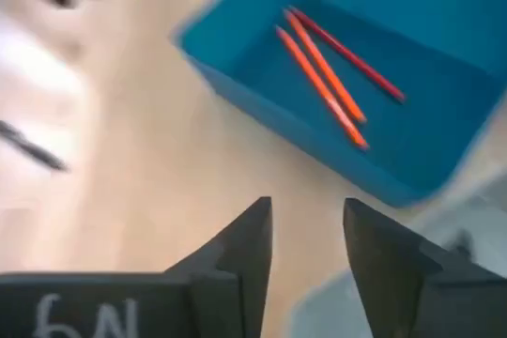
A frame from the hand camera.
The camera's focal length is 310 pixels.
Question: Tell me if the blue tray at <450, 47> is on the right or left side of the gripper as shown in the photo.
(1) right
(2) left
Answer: 1

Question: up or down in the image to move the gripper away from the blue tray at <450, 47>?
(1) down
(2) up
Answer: 1

